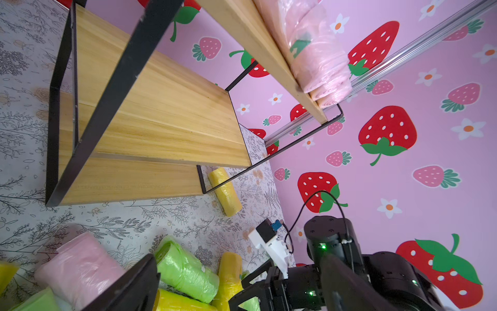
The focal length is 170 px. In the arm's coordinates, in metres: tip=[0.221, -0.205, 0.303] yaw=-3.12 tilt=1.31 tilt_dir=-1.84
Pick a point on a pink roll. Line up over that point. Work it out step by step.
Pink roll: at (80, 269)
Going straight down, the gripper lands at: (92, 298)
Offset right in the picture ≈ -0.032 m
Offset up in the picture ≈ 0.028 m
Picture right, in the arm's axes = (cos(yaw), sin(yaw)) = (cos(-3.12), sin(-3.12)) = (-1.000, -0.022)
Picture up, in the arm's axes = (-sin(yaw), cos(yaw)) = (0.022, -1.000)
Move = offset right × picture right + offset up × picture up = -0.032 × (-1.000, -0.022) + 0.028 × (0.022, -1.000) = (0.033, -0.027) m
New position = tip + move = (0.221, -0.205) + (0.033, -0.027) = (0.254, -0.232) m
Length of the move = √(0.033² + (-0.027)²) = 0.043 m
Lined up already (within 0.02 m)? 0.043 ≥ 0.02, so no
